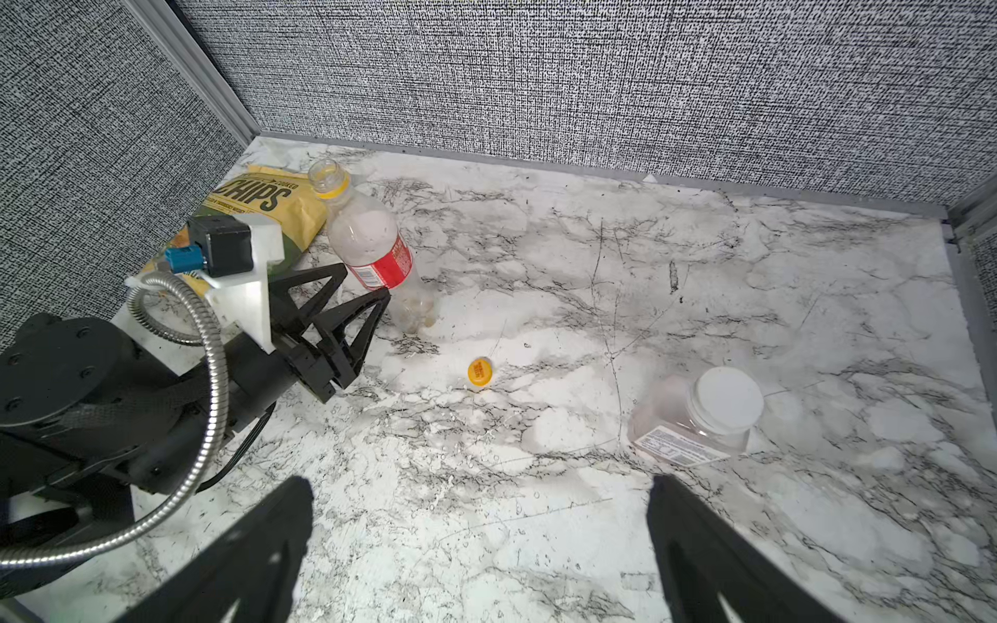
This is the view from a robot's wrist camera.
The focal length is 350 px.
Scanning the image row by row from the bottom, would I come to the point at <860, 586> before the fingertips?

Yes.

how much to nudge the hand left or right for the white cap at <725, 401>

Right: 157 mm.

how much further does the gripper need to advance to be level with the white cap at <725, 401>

Around 118 mm.

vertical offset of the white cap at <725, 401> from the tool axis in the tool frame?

Down: 69 mm.

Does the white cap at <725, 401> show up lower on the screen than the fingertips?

No.

